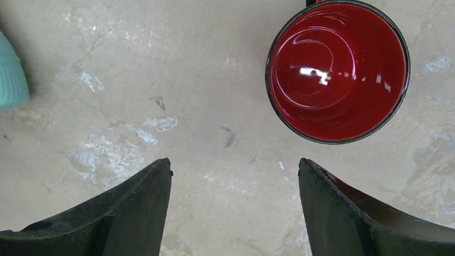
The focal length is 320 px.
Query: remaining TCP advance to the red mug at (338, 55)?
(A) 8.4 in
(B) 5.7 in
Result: B
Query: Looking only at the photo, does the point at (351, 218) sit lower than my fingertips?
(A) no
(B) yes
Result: B
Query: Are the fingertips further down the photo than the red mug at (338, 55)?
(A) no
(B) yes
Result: B
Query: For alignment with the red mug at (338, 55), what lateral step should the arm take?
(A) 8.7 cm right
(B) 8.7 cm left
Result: A
